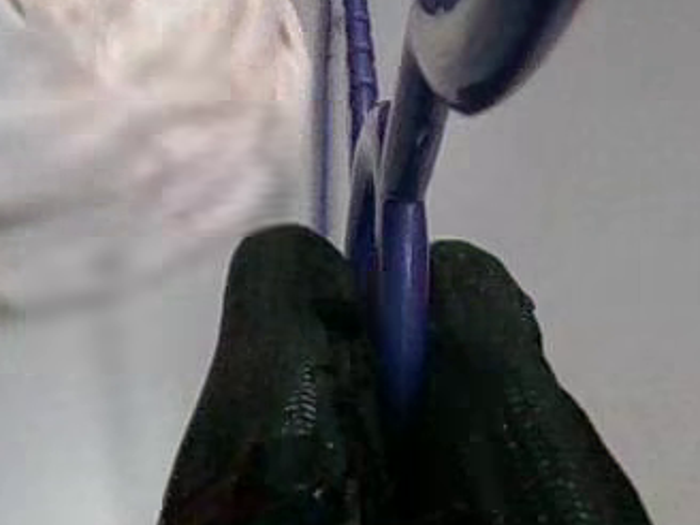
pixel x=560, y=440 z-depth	66 mm
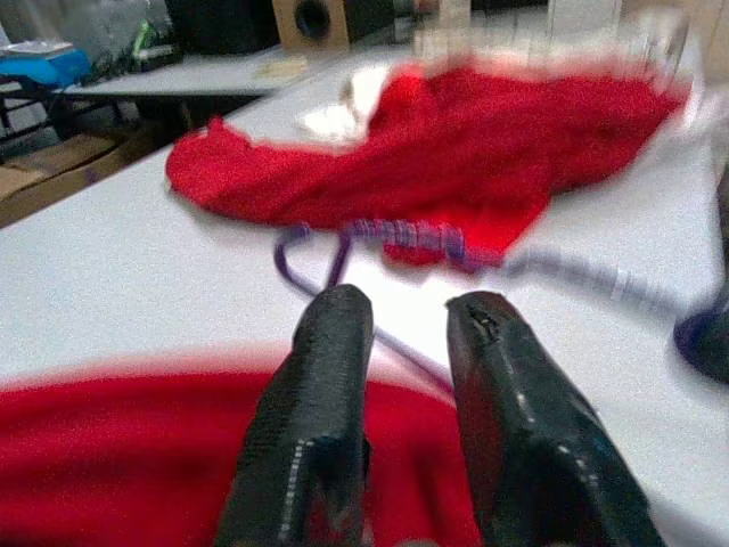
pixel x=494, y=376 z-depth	68 mm
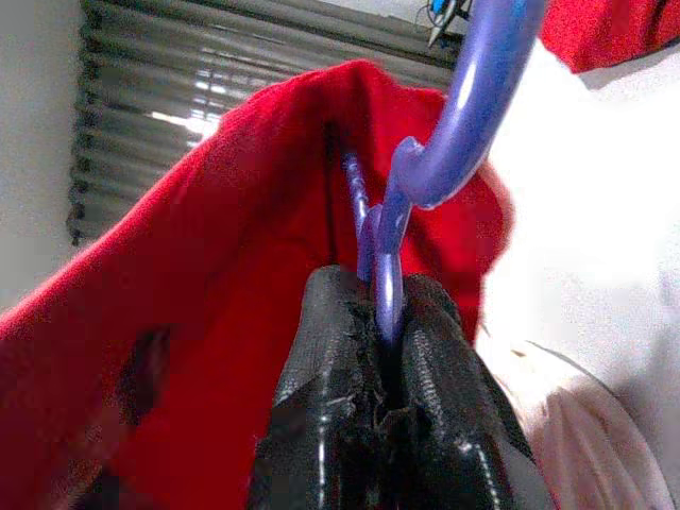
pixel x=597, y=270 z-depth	307 mm
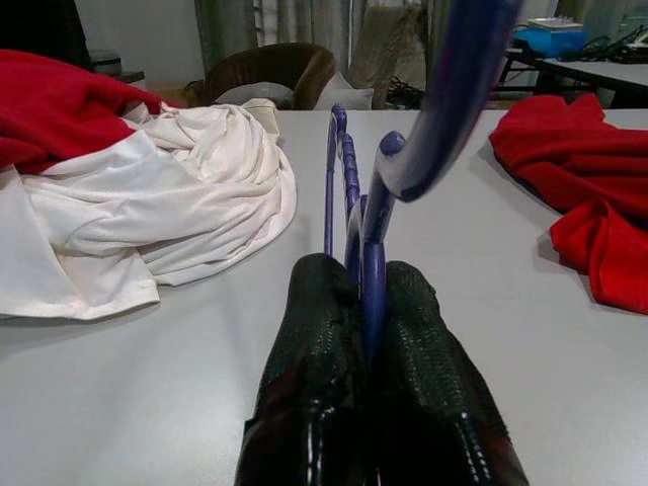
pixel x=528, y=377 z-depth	197 mm
